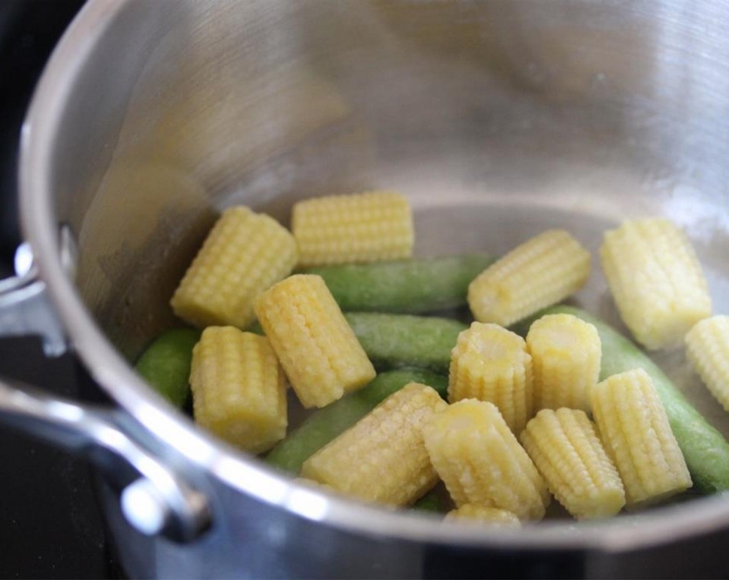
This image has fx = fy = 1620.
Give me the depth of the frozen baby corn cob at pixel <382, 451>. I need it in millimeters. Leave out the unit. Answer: 403
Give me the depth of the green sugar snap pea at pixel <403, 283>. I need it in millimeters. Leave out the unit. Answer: 471
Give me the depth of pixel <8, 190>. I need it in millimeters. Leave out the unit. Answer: 495
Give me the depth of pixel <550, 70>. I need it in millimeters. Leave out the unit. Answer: 497
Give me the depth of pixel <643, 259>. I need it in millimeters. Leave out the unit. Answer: 471
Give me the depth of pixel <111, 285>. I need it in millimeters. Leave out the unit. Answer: 451
